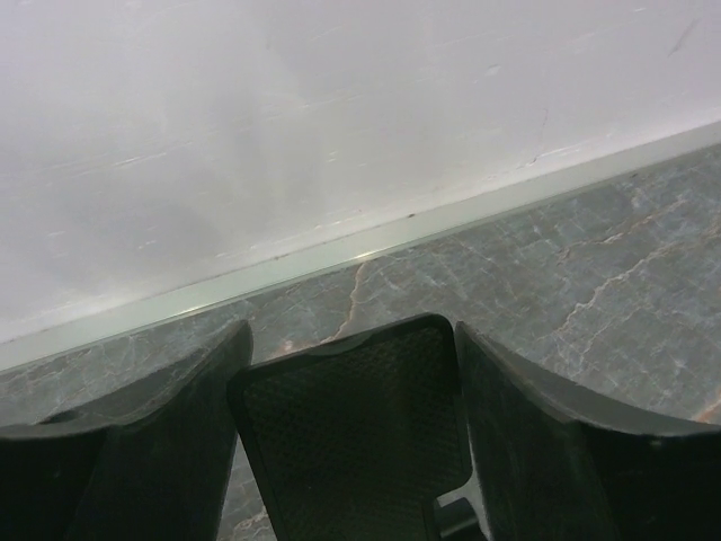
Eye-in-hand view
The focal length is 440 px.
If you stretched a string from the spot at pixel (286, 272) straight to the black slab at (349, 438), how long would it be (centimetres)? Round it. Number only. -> 19
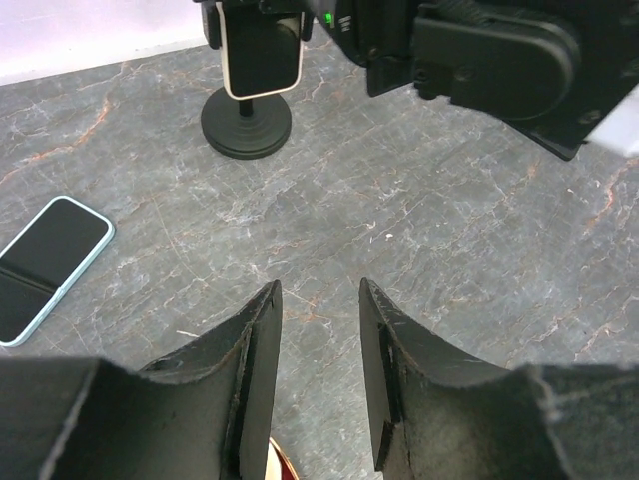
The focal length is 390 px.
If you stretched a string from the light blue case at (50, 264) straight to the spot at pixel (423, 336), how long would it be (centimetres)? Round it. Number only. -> 43
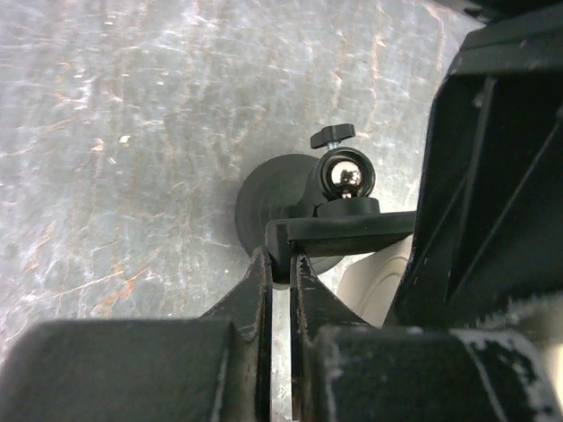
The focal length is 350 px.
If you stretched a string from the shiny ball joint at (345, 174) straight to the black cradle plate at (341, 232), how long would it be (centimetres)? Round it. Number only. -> 3
